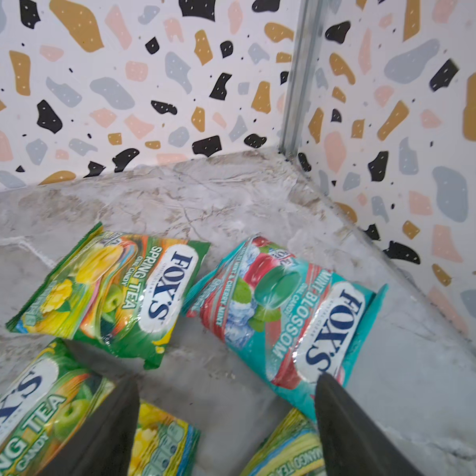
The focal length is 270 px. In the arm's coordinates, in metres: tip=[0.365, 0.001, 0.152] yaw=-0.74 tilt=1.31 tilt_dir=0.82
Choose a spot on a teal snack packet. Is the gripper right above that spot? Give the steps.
Teal snack packet: at (292, 316)
Where the gripper would land: (225, 470)
Offset right in the picture ~ 0.055 m
Offset up in the picture ~ 0.090 m
Picture right, in the arm's axes = (cos(yaw), sin(yaw)) = (cos(-0.74), sin(-0.74)) = (0.738, -0.674)
Picture up, in the arm's axes = (-sin(yaw), cos(yaw)) = (0.674, 0.738)
Move = offset right * picture right + offset up * picture up = 0.055 * (0.738, -0.674) + 0.090 * (0.674, 0.738) = (0.101, 0.029) m
Target = tip + move = (0.365, 0.001) + (0.101, 0.029) = (0.466, 0.030) m
Length of the move = sqrt(0.101**2 + 0.029**2) = 0.105 m
Lined up (within 0.02 m)? 0.105 >= 0.02, so no
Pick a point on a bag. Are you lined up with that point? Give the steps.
Bag: at (107, 300)
Where the gripper would land: (225, 470)
Offset right in the picture ~ -0.107 m
Offset up in the picture ~ 0.104 m
Picture right, in the arm's axes = (cos(yaw), sin(yaw)) = (cos(-0.74), sin(-0.74)) = (0.738, -0.674)
Picture up, in the arm's axes = (-sin(yaw), cos(yaw)) = (0.674, 0.738)
Move = offset right * picture right + offset up * picture up = -0.107 * (0.738, -0.674) + 0.104 * (0.674, 0.738) = (-0.009, 0.149) m
Target = tip + move = (0.365, 0.001) + (-0.009, 0.149) = (0.356, 0.150) m
Length of the move = sqrt((-0.009)**2 + 0.149**2) = 0.149 m
Lined up (within 0.02 m)? 0.149 >= 0.02, so no
